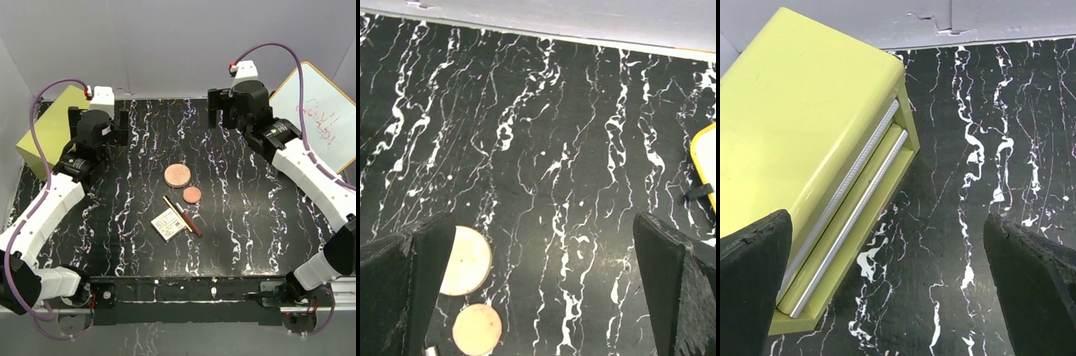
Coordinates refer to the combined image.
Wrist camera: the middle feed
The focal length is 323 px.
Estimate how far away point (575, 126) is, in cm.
47.0
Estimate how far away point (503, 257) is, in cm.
42.1
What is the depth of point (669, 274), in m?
0.102
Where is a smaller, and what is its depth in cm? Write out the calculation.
Pixel: (476, 329)
Edges: (452, 329), (502, 329)
Apparent size = 502 - 452 = 50 px
True size ≈ 6.1 cm
Distance = focal length · true size / apparent size = 323 · 6.1 / 50 = 39.4 cm
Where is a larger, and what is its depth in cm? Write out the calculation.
Pixel: (467, 261)
Edges: (461, 295), (477, 232)
Apparent size = √((477 - 461)² + (295 - 232)²) = 65 px
True size ≈ 8.0 cm
Distance = focal length · true size / apparent size = 323 · 8.0 / 65 = 39.8 cm
